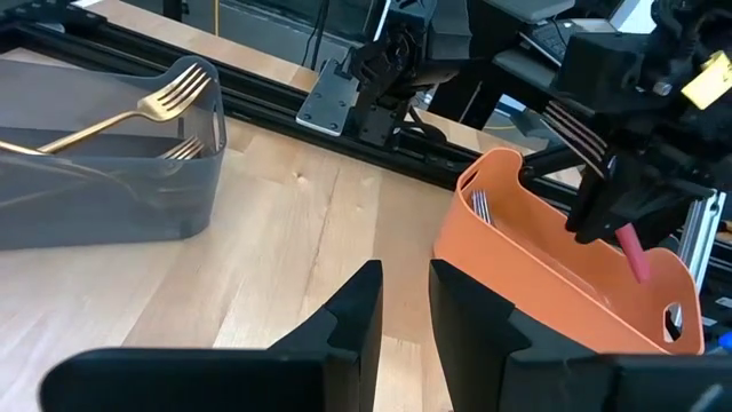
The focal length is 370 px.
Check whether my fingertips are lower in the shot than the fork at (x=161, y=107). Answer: yes
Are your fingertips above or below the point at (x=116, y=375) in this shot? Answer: above
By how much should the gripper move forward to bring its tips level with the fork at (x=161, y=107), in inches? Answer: 8.2 in
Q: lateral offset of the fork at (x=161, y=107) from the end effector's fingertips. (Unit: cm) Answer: left 17.7 cm
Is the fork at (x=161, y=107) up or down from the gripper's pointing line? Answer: up
